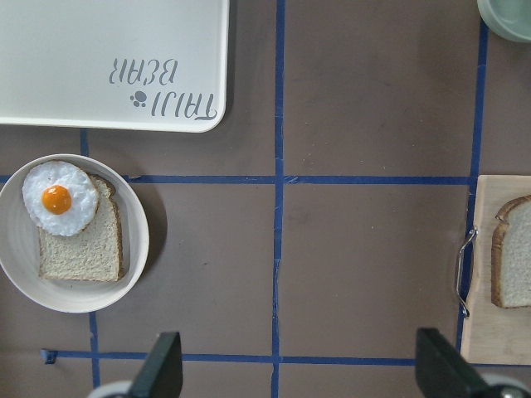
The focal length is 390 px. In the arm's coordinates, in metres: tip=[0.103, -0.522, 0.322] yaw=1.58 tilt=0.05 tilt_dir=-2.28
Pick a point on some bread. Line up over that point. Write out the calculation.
Bread: at (511, 236)
Going straight down, the gripper lands at: (288, 225)
Offset right in the image ≈ 0.259 m
Offset up in the image ≈ -0.013 m
Image right, in the arm's axes = (cos(yaw), sin(yaw)) = (cos(1.58), sin(1.58)) = (-0.009, 1.000)
Image up, in the arm's axes = (-sin(yaw), cos(yaw)) = (-1.000, -0.009)
Move = offset right × image right + offset up × image up = 0.259 × (-0.009, 1.000) + (-0.013) × (-1.000, -0.009) = (0.011, 0.259) m
Goal = tip + move = (0.103, -0.522) + (0.011, 0.259) = (0.114, -0.263) m
Length of the move = √(0.011² + 0.259²) = 0.259 m
Lined up before the move (within 0.02 m)? 0.259 ≥ 0.02, so no
